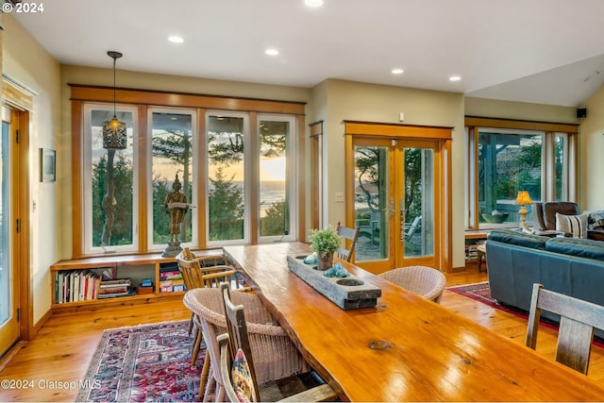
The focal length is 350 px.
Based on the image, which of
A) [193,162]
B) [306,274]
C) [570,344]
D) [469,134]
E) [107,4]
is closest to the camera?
[570,344]

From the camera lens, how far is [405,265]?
5246 mm

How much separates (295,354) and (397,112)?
164 inches

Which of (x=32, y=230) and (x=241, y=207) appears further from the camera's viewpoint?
(x=241, y=207)

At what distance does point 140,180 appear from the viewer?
4395 millimetres

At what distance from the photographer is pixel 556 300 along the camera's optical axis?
136 cm

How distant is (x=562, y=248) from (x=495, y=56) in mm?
2176

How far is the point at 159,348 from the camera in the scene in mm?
2949

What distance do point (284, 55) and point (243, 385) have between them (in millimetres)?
3481

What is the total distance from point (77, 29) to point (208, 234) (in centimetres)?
263

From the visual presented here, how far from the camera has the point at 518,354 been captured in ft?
3.87

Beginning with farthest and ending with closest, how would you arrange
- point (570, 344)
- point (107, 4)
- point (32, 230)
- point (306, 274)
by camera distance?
point (32, 230) → point (107, 4) → point (306, 274) → point (570, 344)

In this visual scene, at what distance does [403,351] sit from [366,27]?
285cm

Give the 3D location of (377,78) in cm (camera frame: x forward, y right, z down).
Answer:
(468, 99, -163)

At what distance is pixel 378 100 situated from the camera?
194 inches

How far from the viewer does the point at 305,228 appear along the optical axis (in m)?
5.07

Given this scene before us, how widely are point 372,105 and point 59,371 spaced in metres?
4.43

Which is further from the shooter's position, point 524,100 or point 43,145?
point 524,100

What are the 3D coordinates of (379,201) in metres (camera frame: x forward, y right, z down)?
(5.15, 1.14, 0.00)

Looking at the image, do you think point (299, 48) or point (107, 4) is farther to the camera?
point (299, 48)

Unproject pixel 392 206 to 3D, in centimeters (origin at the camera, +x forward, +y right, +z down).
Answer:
(518, 132, 7)

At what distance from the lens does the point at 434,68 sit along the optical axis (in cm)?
428

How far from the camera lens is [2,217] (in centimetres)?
296
